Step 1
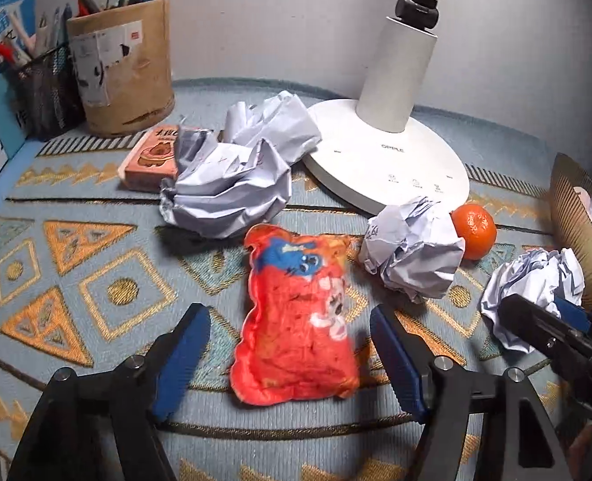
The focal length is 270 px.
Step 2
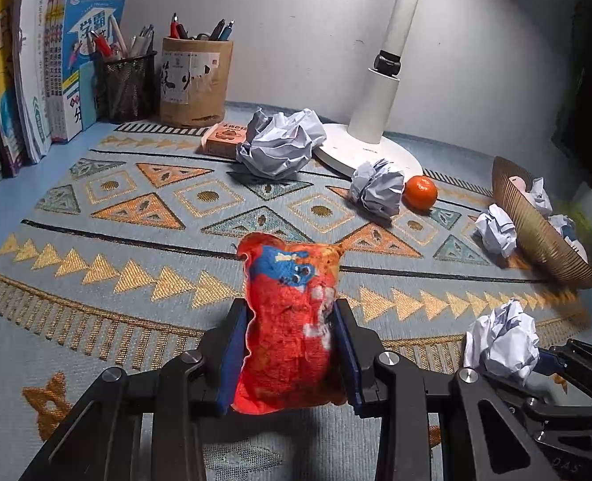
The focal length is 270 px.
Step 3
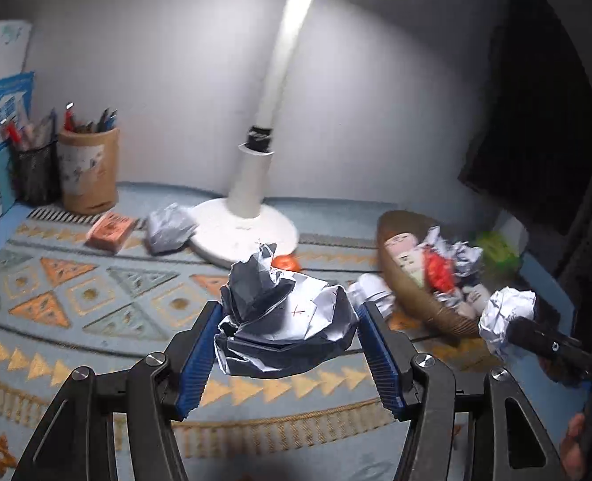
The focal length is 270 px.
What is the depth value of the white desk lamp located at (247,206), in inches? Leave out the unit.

15.0

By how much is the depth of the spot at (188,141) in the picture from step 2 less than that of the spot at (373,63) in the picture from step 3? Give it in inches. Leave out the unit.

3.2

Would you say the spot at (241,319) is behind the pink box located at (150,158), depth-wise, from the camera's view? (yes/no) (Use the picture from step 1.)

No.

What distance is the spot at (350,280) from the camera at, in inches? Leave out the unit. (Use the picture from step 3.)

14.4

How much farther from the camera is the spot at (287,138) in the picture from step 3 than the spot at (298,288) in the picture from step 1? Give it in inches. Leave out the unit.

12.0

